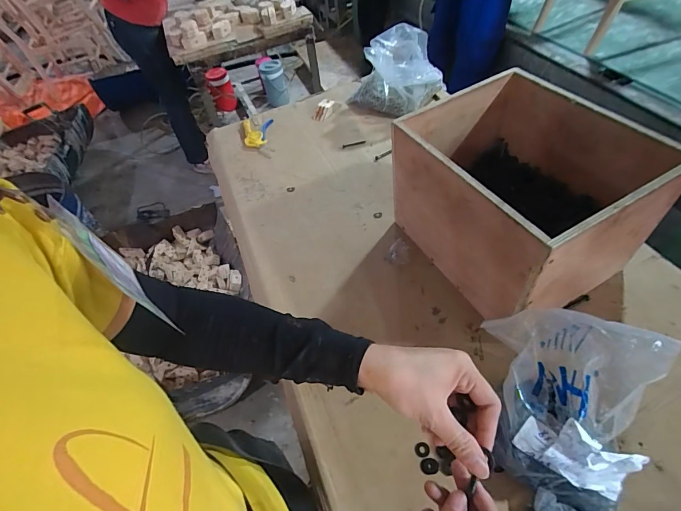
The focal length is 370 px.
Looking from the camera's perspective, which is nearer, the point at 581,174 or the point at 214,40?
the point at 581,174

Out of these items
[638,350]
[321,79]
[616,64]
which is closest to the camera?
[638,350]

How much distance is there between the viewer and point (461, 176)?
1.606ft

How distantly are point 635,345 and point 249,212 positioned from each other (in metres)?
0.72

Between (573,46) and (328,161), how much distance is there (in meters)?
1.10

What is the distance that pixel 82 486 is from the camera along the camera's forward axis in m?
0.17

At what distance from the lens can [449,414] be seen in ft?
1.02

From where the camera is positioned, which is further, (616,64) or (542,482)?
(616,64)

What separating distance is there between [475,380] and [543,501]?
0.24m

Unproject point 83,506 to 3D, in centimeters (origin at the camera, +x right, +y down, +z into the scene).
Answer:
(-11.4, 11.1, 17.0)

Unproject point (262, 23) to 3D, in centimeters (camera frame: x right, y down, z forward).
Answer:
(-34.9, -103.8, 163.7)

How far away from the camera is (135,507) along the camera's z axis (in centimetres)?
18.8

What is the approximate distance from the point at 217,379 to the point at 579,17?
1932 mm

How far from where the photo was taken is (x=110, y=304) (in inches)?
10.91

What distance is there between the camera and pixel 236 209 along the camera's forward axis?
2.820 ft

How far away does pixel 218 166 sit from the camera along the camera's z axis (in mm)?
1011

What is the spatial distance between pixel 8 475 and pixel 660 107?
1490 mm

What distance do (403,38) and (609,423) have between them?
3.216 feet

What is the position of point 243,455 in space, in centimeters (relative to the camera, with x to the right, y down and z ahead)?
(-10.5, 21.5, 40.8)

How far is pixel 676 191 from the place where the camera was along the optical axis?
46.6 cm

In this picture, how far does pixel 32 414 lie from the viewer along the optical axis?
164 millimetres

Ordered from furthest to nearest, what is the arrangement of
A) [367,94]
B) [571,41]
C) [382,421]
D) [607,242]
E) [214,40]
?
[214,40]
[571,41]
[367,94]
[382,421]
[607,242]

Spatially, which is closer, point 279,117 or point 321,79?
point 279,117
